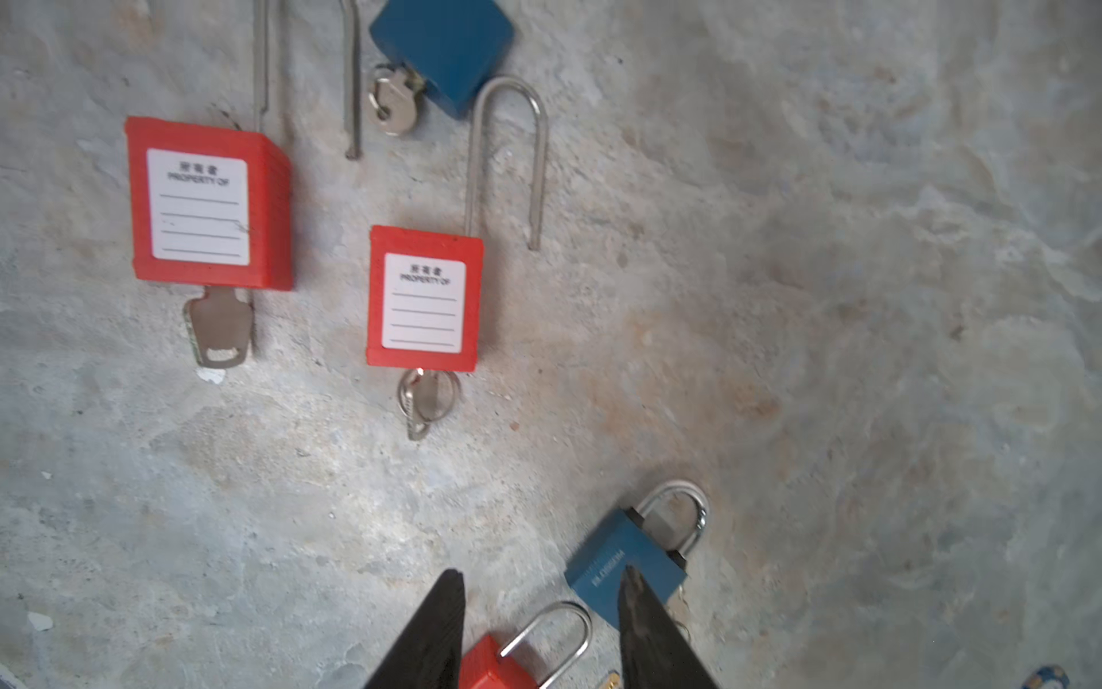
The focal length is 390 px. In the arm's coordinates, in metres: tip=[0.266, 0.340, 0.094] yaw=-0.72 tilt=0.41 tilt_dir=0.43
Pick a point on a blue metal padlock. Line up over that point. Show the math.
Blue metal padlock: pixel (617, 546)
Going straight down, the gripper lands at: (496, 477)
Error right in the picture ≈ 0.051 m
Error up in the picture ≈ -0.028 m
Picture right, in the arm's axes = (cos(yaw), sin(yaw)) = (cos(-0.72), sin(-0.72)) = (0.752, -0.659)
Picture up, in the arm's axes = (-sin(yaw), cos(yaw)) = (0.659, 0.752)
Move = error right · picture right + error up · picture up = 0.051 · (0.752, -0.659) + (-0.028) · (0.659, 0.752) = (0.020, -0.055) m
New position = tip + move = (0.266, 0.340) + (0.020, -0.055) = (0.286, 0.285) m
Distance to move = √(0.020² + (-0.055)²) = 0.059 m
Already lined up (within 0.02 m)? 0.059 ≥ 0.02, so no
